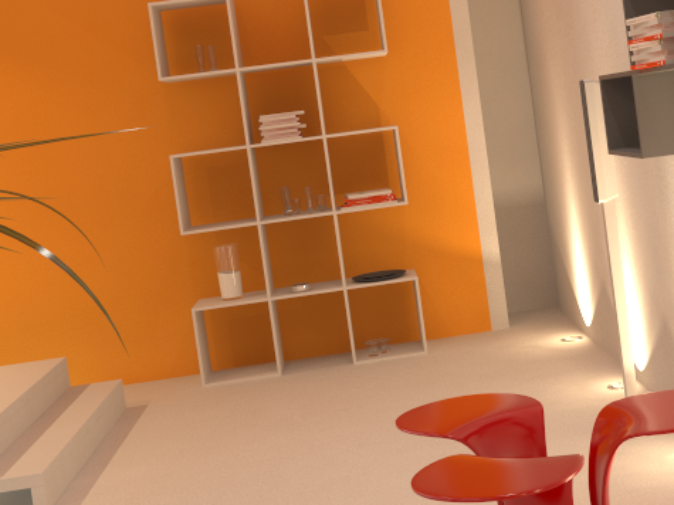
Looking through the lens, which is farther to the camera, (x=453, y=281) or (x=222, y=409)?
(x=453, y=281)

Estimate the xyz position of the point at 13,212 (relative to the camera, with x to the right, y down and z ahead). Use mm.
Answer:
(-1727, -225, 7006)

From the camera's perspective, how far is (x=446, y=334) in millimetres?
7068

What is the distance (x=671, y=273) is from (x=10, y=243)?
389cm

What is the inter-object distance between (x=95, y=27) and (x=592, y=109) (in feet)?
11.1

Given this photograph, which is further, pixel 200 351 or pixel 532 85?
pixel 532 85

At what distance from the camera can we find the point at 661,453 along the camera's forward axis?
4.31m

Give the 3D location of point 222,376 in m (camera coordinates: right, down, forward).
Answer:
(-0.60, 0.65, 6.84)

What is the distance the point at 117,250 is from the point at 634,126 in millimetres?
3667

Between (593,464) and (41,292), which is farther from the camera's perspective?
(41,292)

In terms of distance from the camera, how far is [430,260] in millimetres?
7023

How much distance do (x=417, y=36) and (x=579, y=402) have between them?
2.56 meters

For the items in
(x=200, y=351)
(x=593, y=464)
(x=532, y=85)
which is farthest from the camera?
(x=532, y=85)

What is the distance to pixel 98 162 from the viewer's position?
698 cm

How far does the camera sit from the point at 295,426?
18.2 ft

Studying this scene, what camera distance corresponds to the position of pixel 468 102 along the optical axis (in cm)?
693

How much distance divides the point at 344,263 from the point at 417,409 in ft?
11.4

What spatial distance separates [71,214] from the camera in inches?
276

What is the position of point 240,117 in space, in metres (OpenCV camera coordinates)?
(-0.52, -0.74, 6.94)

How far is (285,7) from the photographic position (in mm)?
6882

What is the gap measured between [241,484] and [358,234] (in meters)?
2.48

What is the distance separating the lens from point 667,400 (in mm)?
3242

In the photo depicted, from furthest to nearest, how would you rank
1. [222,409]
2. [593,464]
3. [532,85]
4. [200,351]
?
[532,85], [200,351], [222,409], [593,464]
